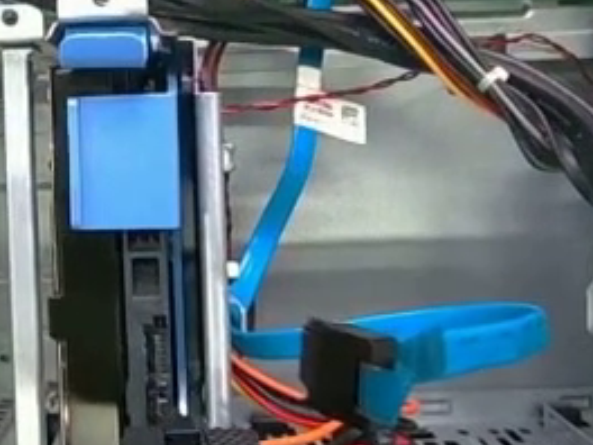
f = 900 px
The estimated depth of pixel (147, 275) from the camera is 18 centimetres.
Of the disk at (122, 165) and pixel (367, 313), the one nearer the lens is the disk at (122, 165).
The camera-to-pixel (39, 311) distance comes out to 18 centimetres.
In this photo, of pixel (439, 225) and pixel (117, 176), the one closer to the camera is pixel (117, 176).
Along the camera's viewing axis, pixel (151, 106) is 17 centimetres out.
